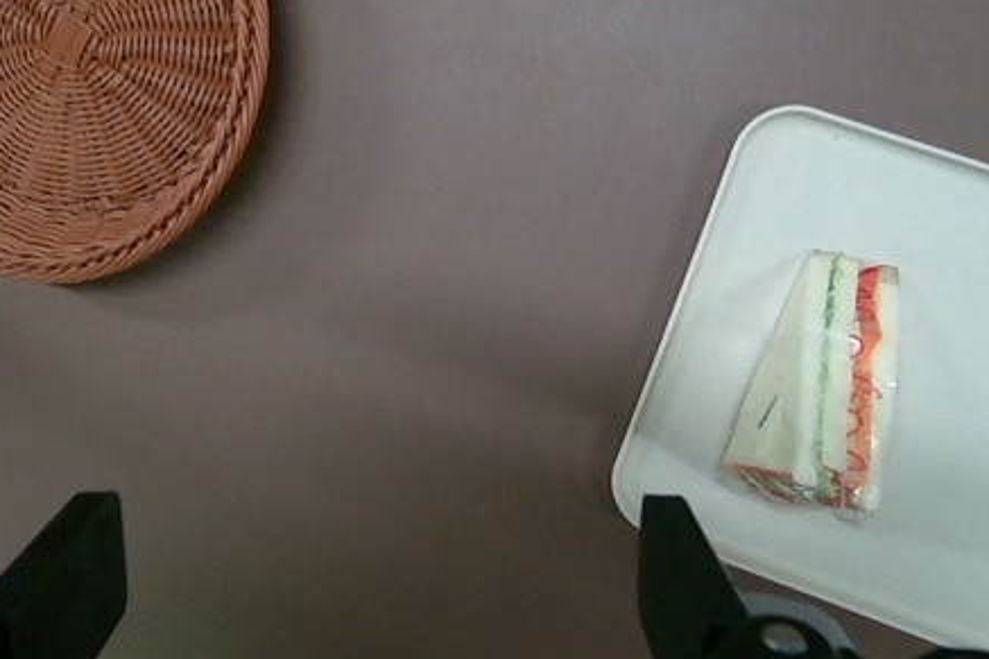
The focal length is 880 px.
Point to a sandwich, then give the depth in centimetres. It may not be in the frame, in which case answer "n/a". (820, 383), 43.7 cm
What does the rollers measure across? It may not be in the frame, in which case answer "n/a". n/a
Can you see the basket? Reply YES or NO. YES
